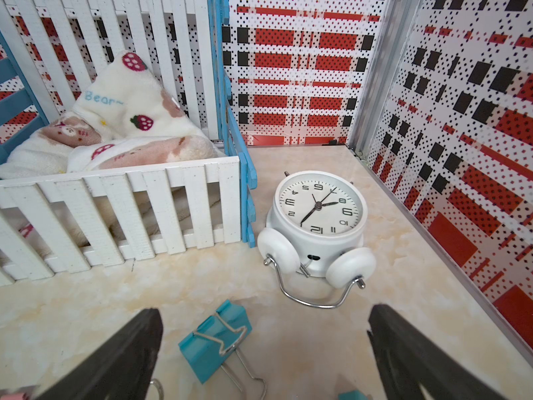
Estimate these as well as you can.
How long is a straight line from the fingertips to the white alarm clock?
128mm.

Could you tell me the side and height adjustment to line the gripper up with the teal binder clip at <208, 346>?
Left 40mm / down 76mm.

